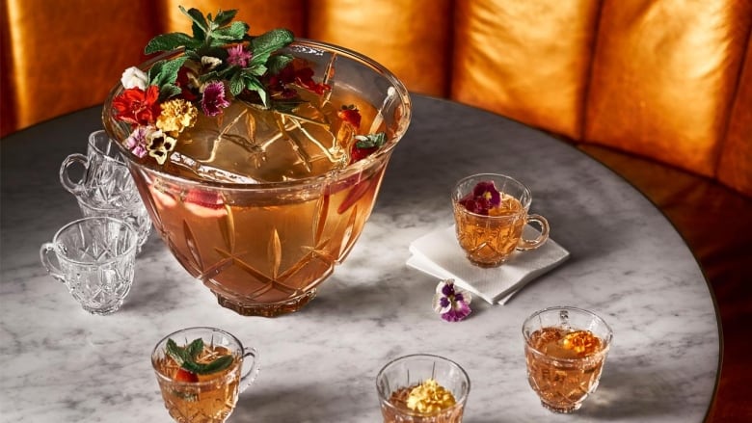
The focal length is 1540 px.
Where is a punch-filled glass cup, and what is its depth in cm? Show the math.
Location: (565, 355)
Endpoints: (559, 411), (570, 307)
Size in the image = sqrt((570 - 559)^2 + (411 - 307)^2) = 105 px
Physical size ≈ 8.7 cm
Distance = focal length * physical size / size in the image = 1540 * 8.7 / 105 = 127.6 cm
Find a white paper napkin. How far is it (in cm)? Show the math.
Location: (476, 277)
Endpoints: (409, 258), (561, 262)
Size in the image = sqrt((561 - 409)^2 + (262 - 258)^2) = 152 px
Physical size ≈ 14.2 cm
Distance = focal length * physical size / size in the image = 1540 * 14.2 / 152 = 143.9 cm
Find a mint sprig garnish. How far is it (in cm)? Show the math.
Location: (217, 46)
Endpoints: (146, 52), (290, 56)
Size in the image = sqrt((290 - 146)^2 + (56 - 52)^2) = 144 px
Physical size ≈ 12.9 cm
Distance = focal length * physical size / size in the image = 1540 * 12.9 / 144 = 138.0 cm
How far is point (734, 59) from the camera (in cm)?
190.0
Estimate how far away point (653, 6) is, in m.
1.928
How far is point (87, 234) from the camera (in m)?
1.438
